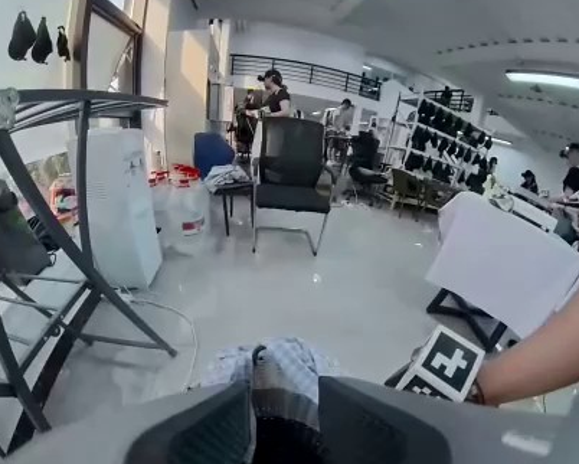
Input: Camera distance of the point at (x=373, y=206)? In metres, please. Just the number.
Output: 3.43
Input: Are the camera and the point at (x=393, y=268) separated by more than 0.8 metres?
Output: yep
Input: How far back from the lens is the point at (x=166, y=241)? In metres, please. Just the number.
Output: 1.43
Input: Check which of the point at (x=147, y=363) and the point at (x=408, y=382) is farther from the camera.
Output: point at (x=147, y=363)
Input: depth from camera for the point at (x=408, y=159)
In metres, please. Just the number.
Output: 3.23
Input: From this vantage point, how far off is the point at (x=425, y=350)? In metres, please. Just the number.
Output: 0.18
